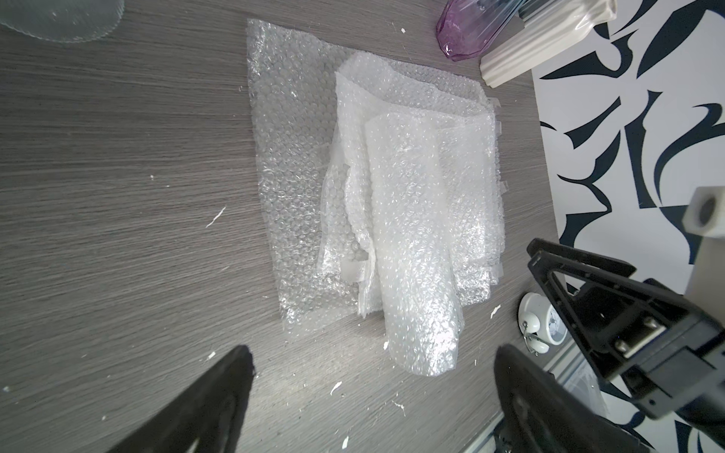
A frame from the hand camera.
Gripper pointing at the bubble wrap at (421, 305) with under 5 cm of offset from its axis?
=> no
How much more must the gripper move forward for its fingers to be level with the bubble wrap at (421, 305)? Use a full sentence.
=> The remaining forward travel before the fingers are even with the bubble wrap at (421, 305) is 14.1 cm.
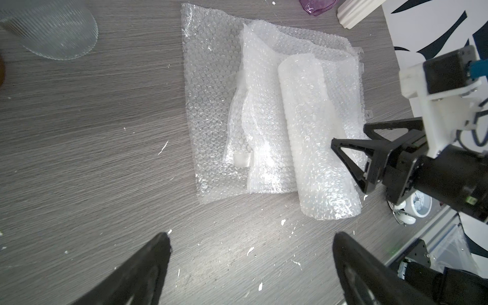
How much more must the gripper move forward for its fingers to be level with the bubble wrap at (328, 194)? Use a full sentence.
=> The remaining forward travel before the fingers are even with the bubble wrap at (328, 194) is 15.1 cm.
